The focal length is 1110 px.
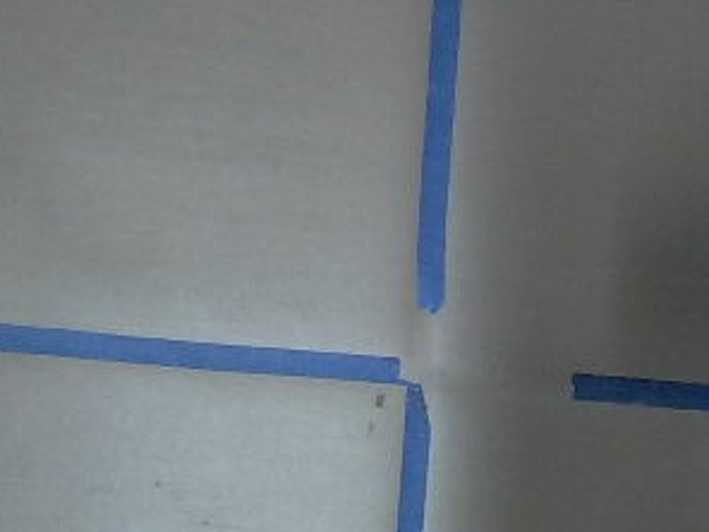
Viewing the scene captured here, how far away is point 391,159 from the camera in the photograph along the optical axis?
15.83 inches

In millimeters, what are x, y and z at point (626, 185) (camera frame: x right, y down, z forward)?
(97, -29, 392)

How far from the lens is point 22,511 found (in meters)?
0.430

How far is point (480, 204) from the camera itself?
0.399m

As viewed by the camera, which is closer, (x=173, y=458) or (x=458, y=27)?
(x=458, y=27)

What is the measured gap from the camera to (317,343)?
1.348 ft

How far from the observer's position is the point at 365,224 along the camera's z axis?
1.329ft

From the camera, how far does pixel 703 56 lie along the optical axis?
0.385m

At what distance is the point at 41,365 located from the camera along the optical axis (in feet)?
1.393

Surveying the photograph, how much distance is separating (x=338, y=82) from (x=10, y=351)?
0.155 m

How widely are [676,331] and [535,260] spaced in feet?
0.191

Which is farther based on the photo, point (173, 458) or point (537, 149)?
point (173, 458)

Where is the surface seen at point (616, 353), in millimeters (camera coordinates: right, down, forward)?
(96, 31, 397)

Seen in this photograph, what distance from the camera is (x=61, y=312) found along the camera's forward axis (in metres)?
0.422

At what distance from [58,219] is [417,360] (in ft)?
0.453

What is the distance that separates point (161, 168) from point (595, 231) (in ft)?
0.513

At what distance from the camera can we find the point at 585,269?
396 millimetres

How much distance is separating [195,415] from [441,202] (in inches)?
4.75

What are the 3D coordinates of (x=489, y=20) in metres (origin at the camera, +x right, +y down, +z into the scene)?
(0.048, -0.085, 0.394)

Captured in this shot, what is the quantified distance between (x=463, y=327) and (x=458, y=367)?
15 millimetres
